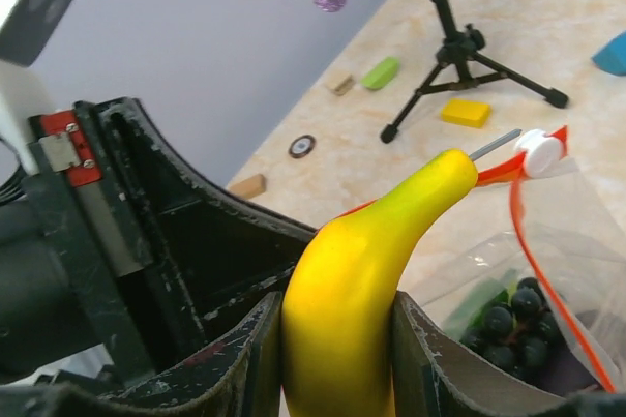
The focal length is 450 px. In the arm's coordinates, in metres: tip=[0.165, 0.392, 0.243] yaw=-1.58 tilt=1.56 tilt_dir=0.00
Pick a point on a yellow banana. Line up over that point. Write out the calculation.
Yellow banana: pixel (359, 249)
Where the gripper would land: (340, 301)
Offset right in the image: about 0.019 m
Offset up in the image: about -0.003 m
Image right, in the arm's axes = (cos(yaw), sin(yaw)) = (cos(-1.58), sin(-1.58)) = (-0.009, -1.000)
Image up, in the arm's axes = (-sin(yaw), cos(yaw)) = (1.000, -0.009)
Move = offset right * image right + offset up * image up = 0.019 * (-0.009, -1.000) + (-0.003) * (1.000, -0.009) = (-0.003, -0.019) m
Goal = tip + move = (0.165, 0.392) + (-0.003, -0.019) = (0.162, 0.373) m
Distance to move = sqrt((-0.003)^2 + (-0.019)^2) = 0.019 m
Lined up before the move (within 0.02 m)? 0.019 < 0.02, so yes
